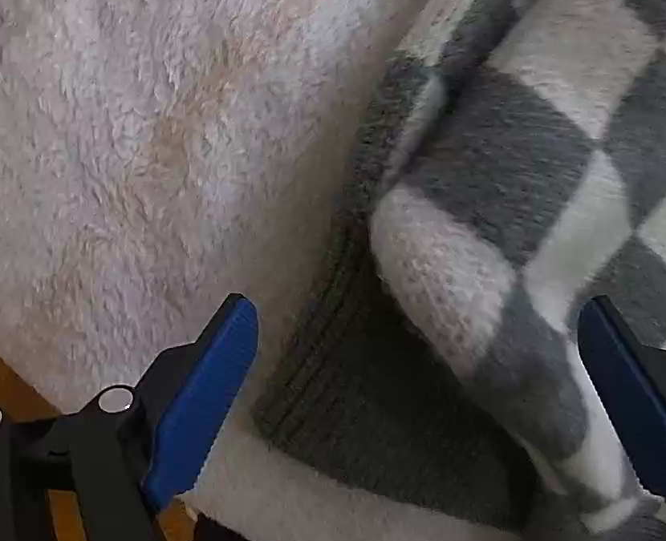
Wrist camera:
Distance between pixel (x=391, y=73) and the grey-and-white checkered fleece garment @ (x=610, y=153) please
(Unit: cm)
About 7.2 centimetres
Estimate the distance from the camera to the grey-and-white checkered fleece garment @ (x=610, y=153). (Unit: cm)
About 12.7 centimetres
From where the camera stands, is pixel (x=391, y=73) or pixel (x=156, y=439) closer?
Pixel (x=156, y=439)
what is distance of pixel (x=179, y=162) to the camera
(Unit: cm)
About 14.8 centimetres
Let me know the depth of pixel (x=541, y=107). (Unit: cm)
About 12.3 centimetres
